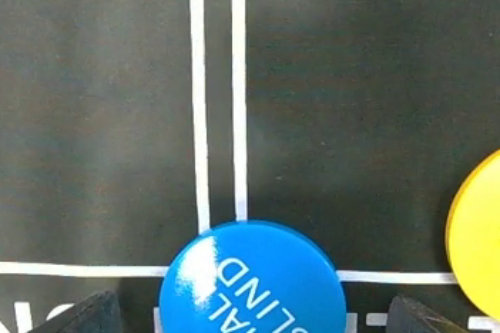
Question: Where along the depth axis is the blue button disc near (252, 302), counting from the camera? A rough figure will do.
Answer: 15 cm

